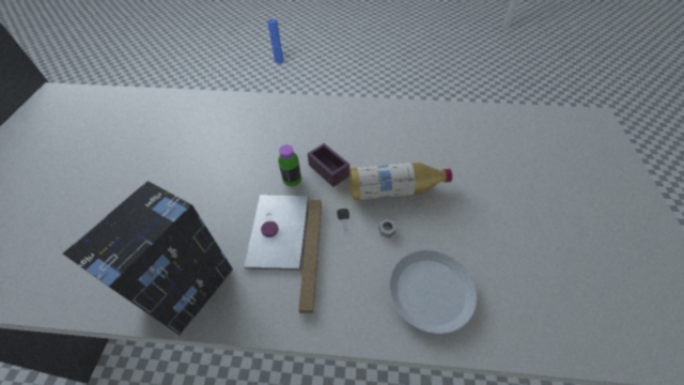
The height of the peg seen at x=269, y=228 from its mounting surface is 0.6 cm.
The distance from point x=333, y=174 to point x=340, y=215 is 9.0 cm.
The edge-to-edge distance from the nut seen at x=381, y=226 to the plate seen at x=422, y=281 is 5.3 cm.
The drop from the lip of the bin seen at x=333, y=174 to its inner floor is 3.5 cm.
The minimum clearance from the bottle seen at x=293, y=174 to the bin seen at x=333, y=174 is 3.2 cm.
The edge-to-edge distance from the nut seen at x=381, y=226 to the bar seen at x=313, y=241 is 12.2 cm.
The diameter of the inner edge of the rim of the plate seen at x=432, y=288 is 15.1 cm.
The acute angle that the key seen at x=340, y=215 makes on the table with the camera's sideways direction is 83 degrees.
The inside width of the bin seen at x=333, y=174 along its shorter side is 3.7 cm.
